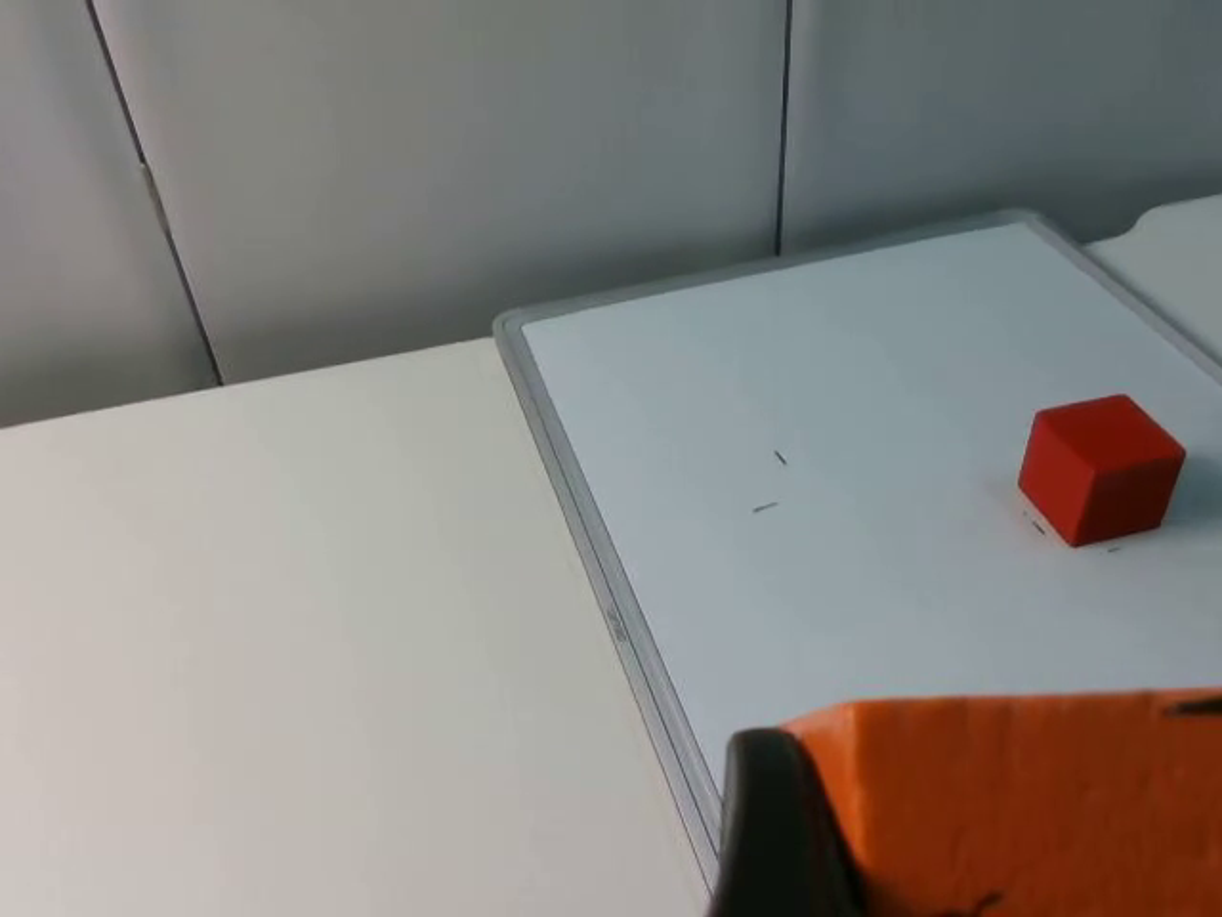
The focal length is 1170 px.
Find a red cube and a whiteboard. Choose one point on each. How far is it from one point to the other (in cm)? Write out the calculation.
Red cube: pixel (1100, 467), depth ~ 54.6 cm
Whiteboard: pixel (783, 447), depth ~ 65.1 cm
Offset in the image plane ~ 13.1 cm
Depth offset = 65.1 - 54.6 = 10.5 cm
Straight-line distance = sqrt(offset in the image plane**2 + depth offset**2) = sqrt(13.1**2 + 10.5**2) = 16.8 cm
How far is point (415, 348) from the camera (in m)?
0.808
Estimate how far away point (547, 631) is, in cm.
56.4
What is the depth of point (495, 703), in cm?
53.3
